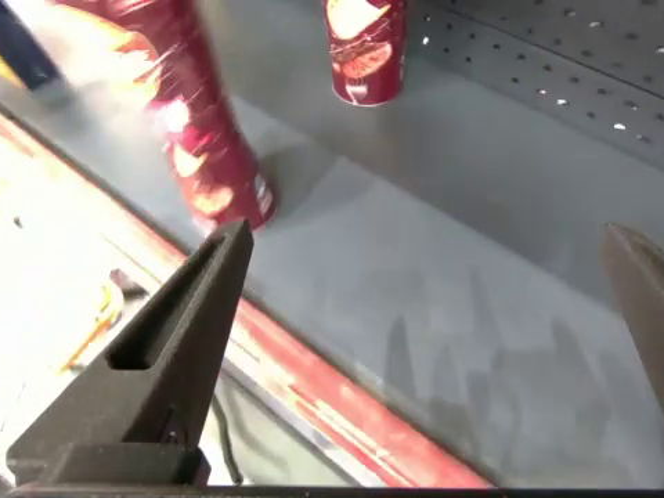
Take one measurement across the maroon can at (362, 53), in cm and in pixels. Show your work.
Actual span ≈ 6.4 cm
Opposite edges: (329, 53), (403, 53)
Apparent span = 403 - 329 = 74 px
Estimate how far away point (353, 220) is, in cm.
37.7
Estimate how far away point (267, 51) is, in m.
0.492
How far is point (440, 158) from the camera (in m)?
0.416
